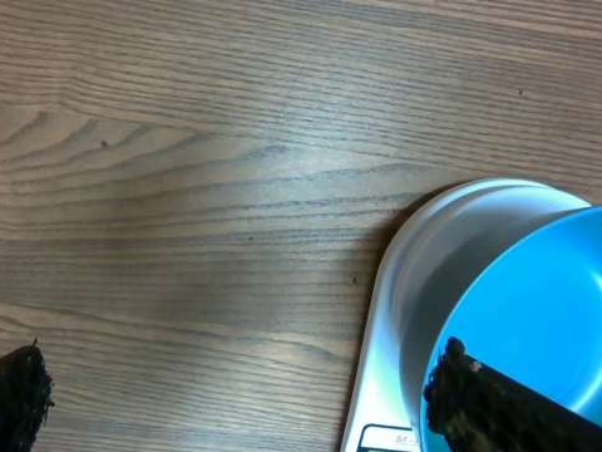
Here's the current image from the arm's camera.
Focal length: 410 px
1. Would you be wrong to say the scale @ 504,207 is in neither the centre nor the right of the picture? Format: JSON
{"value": "yes"}
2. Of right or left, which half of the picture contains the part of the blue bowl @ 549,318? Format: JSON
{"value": "right"}
